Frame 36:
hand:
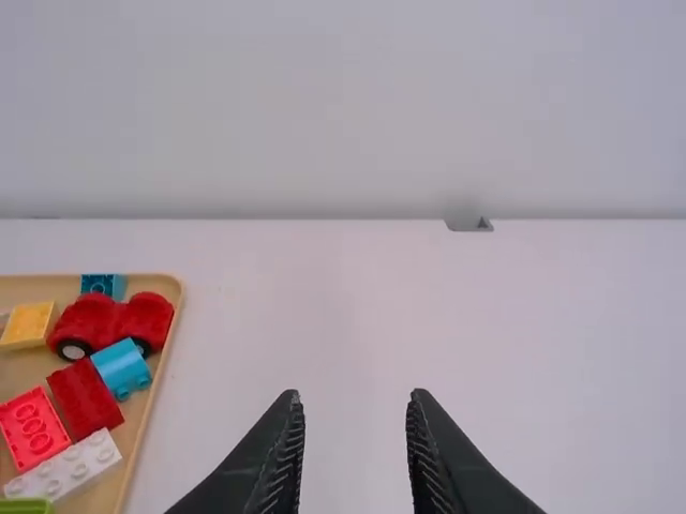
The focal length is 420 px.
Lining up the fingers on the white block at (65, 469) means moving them 20 cm to the left and 18 cm down.
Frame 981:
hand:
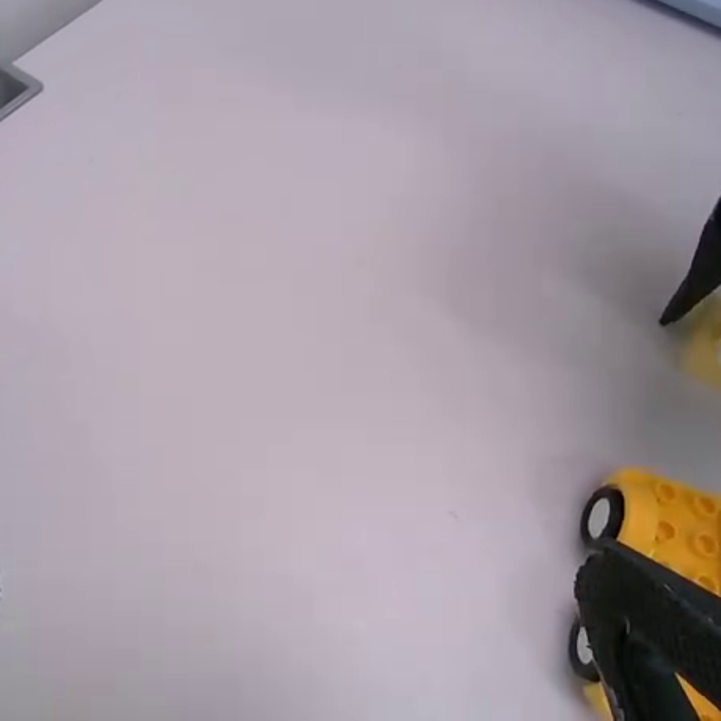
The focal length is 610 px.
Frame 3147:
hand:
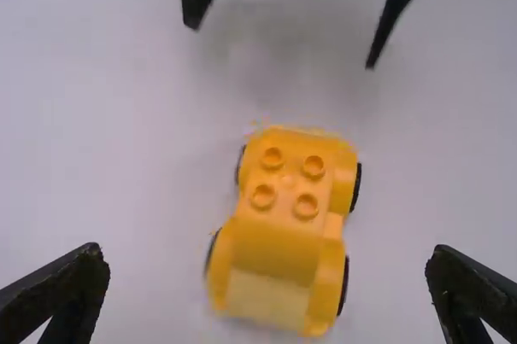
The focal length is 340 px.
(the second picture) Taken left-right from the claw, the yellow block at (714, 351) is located 22 cm to the right.
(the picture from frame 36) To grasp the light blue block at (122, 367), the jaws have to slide left.
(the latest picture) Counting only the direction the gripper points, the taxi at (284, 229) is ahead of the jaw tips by 3 cm.
